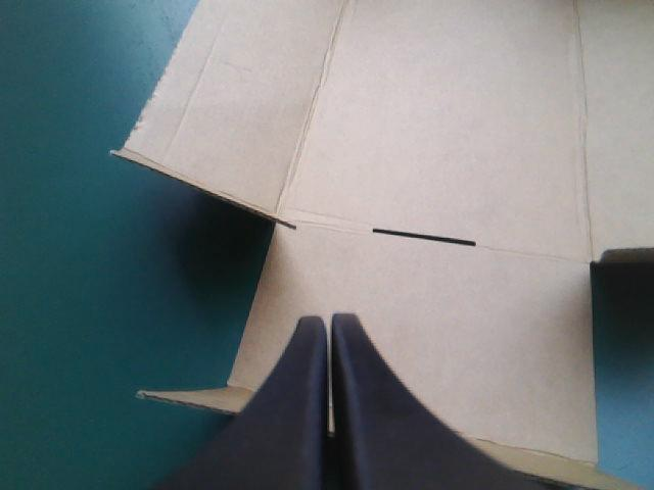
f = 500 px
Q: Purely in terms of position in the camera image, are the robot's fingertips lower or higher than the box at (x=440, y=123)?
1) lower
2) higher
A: 1)
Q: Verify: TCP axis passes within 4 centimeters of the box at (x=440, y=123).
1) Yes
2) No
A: 2)
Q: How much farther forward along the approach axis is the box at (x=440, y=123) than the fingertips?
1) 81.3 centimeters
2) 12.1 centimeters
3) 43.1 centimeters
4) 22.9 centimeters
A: 4)
